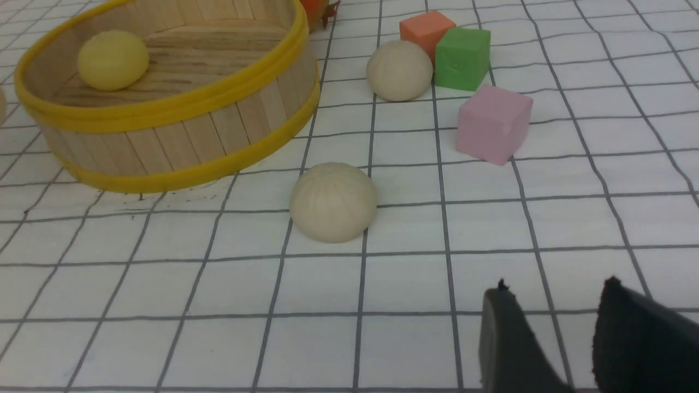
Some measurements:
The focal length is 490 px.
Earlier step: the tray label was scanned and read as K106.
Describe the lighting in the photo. The lighting is fairly dim and soft, with the lower part of the scene looking greyer.
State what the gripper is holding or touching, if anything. The gripper does not appear to be holding or touching any object.
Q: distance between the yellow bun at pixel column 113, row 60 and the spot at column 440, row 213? approximately 29 centimeters
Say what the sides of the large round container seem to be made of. The sides of the container seem to be made of light wood.
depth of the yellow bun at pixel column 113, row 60 approximately 40 centimeters
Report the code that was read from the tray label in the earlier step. The tray label was read as K106.
